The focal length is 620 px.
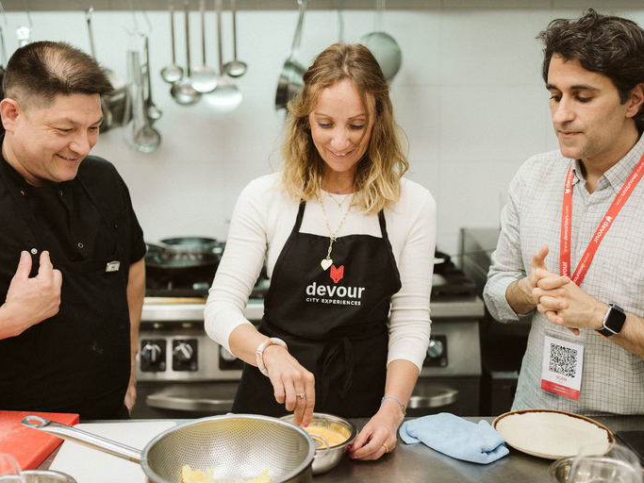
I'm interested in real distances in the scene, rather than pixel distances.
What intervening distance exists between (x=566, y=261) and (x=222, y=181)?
5.55 ft

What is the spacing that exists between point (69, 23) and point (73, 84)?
1.49 m

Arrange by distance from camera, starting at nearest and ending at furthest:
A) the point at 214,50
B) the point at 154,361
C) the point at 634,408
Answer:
1. the point at 634,408
2. the point at 154,361
3. the point at 214,50

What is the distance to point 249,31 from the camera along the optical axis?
2.72 meters

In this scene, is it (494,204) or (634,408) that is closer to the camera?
(634,408)

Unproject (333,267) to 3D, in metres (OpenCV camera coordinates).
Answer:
(0.03, 0.07, 1.57)

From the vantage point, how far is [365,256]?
158 cm

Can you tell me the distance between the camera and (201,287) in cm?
237

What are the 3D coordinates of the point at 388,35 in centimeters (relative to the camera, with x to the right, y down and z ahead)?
(29, -88, 265)

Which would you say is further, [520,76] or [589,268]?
[520,76]

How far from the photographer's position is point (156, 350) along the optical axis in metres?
2.25

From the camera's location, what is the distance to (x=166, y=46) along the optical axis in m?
2.73

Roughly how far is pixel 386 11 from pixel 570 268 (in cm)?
163

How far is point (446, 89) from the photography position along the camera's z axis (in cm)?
279

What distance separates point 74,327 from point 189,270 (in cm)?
90

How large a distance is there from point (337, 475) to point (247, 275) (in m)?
0.57

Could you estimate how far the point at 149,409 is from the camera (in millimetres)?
2299

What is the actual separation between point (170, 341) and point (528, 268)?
1315 millimetres

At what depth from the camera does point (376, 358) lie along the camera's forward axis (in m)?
1.62

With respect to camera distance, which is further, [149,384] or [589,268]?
[149,384]

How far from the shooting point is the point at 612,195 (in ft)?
4.96

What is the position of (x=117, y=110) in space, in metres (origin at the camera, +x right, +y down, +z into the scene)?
(-0.87, -0.56, 2.65)

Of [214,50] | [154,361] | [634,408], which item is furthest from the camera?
[214,50]
